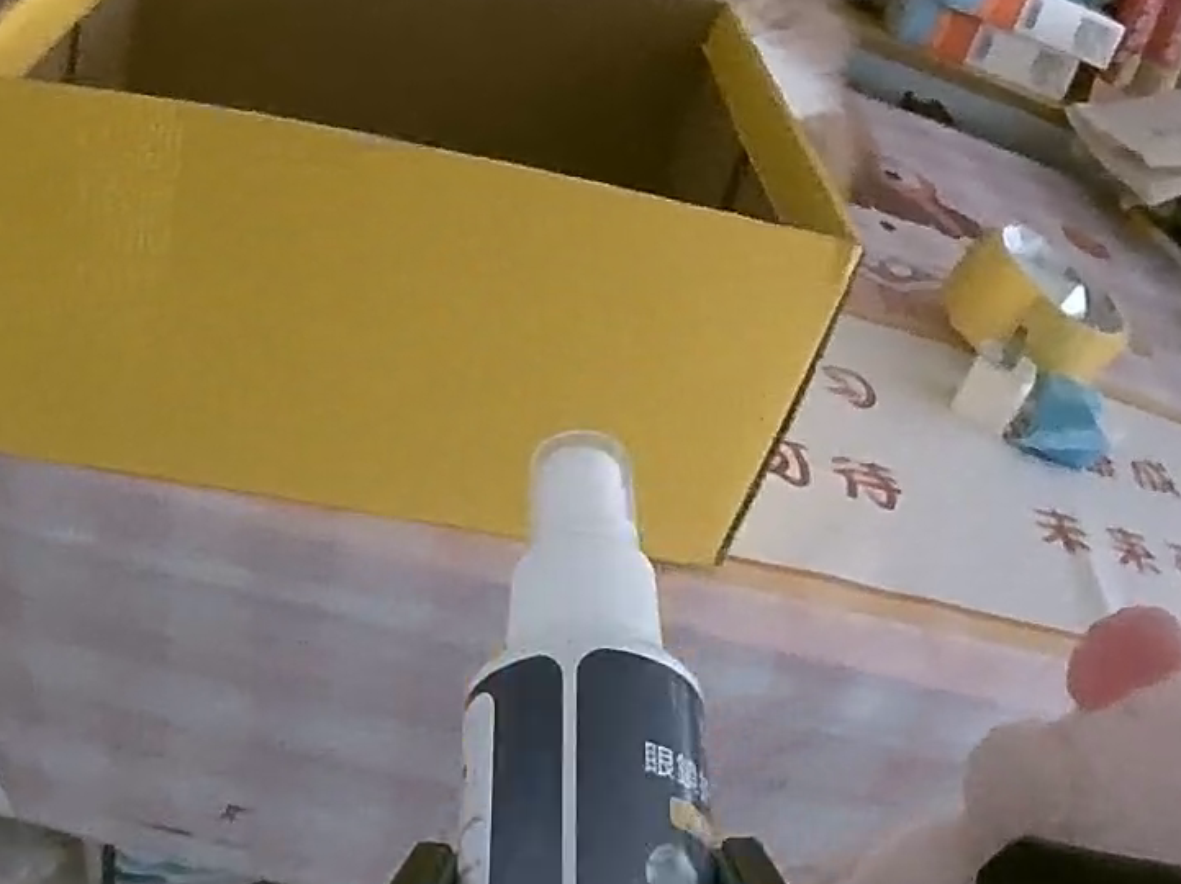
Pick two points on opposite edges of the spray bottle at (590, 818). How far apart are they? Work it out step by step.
Physical span ≈ 2.7 cm
Endpoints: (462, 818), (705, 818)
Span in pixels = 705 - 462 = 243 px
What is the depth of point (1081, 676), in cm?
18.2
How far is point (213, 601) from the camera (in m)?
0.35
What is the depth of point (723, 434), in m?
0.34
